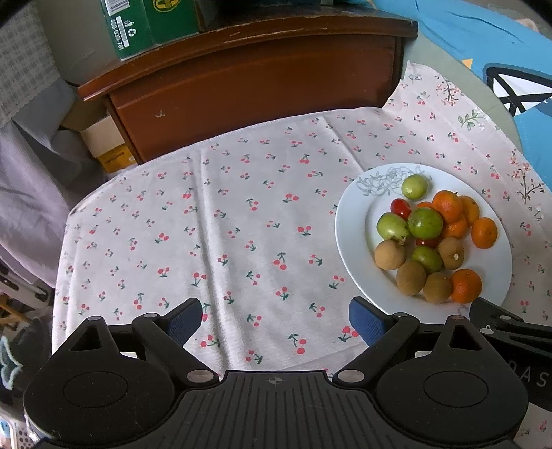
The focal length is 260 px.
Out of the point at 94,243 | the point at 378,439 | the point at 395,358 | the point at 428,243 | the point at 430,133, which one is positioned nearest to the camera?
the point at 378,439

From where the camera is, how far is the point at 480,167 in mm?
252

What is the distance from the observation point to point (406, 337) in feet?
0.25

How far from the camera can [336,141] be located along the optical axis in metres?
0.34

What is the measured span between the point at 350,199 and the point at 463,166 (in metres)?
0.19

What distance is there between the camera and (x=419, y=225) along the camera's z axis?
0.665 ft

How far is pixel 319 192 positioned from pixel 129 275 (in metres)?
0.24

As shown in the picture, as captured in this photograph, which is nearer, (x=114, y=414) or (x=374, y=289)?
(x=114, y=414)

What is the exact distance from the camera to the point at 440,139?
30.3 cm

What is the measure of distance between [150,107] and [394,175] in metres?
0.34

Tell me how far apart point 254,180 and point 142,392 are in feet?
0.94

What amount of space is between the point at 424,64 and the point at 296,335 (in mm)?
414

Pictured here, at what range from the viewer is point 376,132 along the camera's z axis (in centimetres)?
34.6

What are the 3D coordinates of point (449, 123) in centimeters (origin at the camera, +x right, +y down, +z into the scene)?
(24.3, -16.2, 27.7)

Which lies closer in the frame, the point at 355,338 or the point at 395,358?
the point at 395,358

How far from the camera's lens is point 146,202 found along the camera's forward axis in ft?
1.04

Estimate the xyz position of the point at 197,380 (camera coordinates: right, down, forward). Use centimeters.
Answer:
(-2.1, 3.7, 5.9)

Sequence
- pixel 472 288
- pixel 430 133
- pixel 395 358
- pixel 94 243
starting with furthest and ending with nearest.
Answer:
pixel 430 133 > pixel 94 243 > pixel 472 288 > pixel 395 358

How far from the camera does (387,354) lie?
6.9cm

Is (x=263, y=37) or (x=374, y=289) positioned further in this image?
(x=263, y=37)

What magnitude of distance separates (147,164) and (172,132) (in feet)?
0.21

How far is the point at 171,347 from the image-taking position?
7.3 centimetres

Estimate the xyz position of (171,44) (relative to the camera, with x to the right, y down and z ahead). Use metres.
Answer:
(-0.128, -0.236, 0.228)
